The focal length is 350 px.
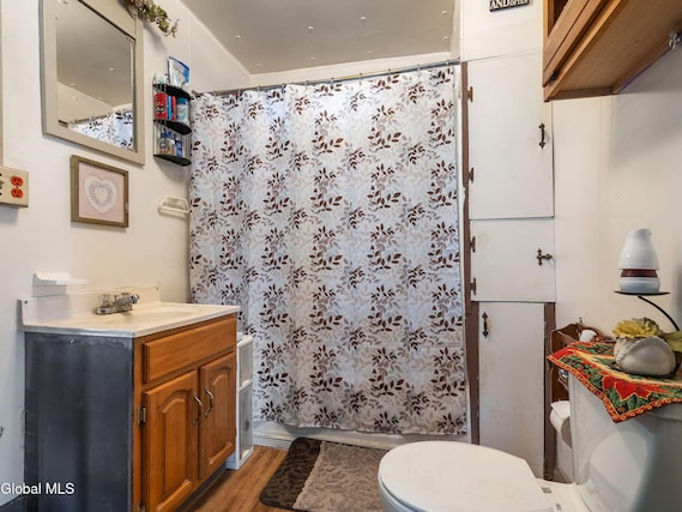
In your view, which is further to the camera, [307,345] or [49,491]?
[307,345]

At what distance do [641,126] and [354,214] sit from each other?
1.17 metres

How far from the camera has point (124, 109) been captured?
65.2 inches

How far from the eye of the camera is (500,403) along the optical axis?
5.42 ft

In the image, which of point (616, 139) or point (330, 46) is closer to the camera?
point (616, 139)

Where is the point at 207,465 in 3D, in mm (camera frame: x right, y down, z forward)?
(-564, 888, 1482)

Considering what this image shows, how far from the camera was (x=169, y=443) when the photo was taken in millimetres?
1260

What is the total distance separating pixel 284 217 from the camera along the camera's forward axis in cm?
194

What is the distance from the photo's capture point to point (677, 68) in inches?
31.8

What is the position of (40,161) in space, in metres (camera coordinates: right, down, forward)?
(-1.12, -0.35, 1.30)

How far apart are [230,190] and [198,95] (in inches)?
24.5

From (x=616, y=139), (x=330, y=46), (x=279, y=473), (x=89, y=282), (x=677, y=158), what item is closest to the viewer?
(x=677, y=158)

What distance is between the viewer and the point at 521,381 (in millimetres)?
1620

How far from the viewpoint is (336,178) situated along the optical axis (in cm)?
187

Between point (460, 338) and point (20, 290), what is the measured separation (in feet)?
6.00

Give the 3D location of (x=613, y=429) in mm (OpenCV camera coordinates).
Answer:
(560, 358, 735)

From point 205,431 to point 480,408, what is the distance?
1.24 m

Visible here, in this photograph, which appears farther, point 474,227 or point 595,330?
point 474,227

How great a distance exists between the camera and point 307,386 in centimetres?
193

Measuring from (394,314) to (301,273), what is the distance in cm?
54

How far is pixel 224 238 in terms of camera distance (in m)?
2.05

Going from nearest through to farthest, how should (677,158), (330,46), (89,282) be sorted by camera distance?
(677,158), (89,282), (330,46)

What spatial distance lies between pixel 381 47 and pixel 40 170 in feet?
7.19
